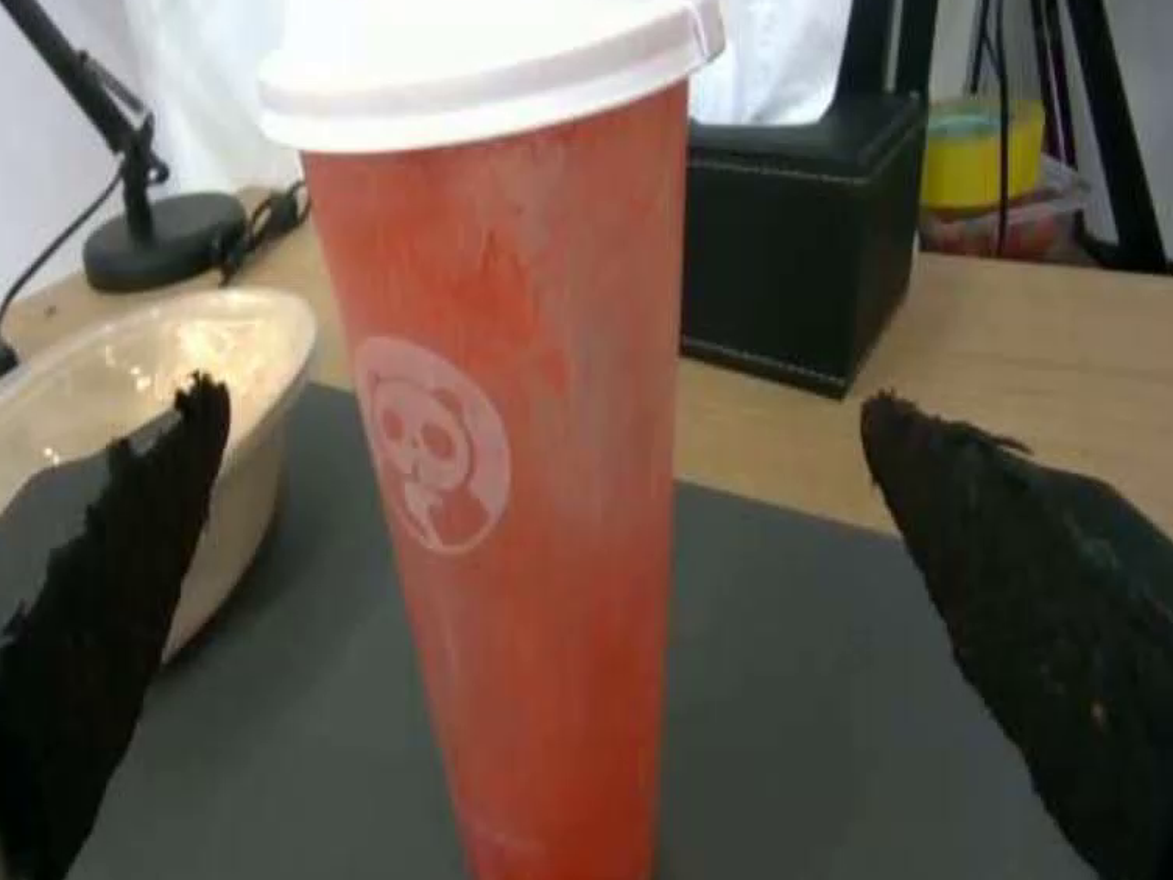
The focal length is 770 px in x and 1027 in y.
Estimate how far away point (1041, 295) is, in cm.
44.1
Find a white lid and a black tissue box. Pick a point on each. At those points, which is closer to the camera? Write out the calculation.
White lid: pixel (435, 47), depth ≈ 11.8 cm
Black tissue box: pixel (799, 242), depth ≈ 38.1 cm
Compare the depths: 11.8 < 38.1
Closer to the camera: white lid
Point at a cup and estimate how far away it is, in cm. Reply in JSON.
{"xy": [497, 167], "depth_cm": 12.0}
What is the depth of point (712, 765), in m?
0.24
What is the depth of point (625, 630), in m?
0.17
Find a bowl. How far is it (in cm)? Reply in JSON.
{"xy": [103, 382], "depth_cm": 37.1}
